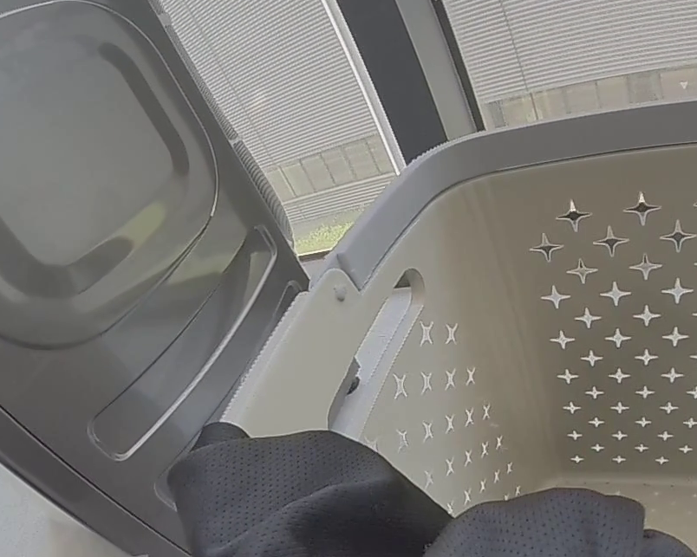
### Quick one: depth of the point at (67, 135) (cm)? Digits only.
32.6

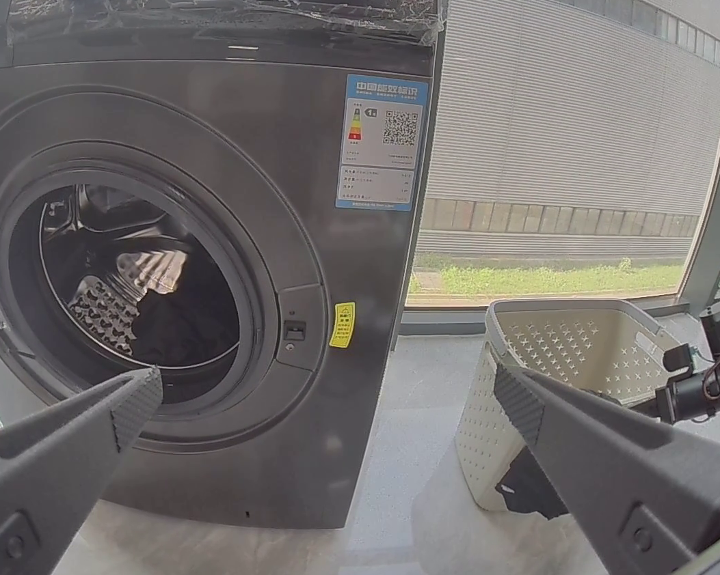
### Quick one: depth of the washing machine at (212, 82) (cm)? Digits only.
22.6

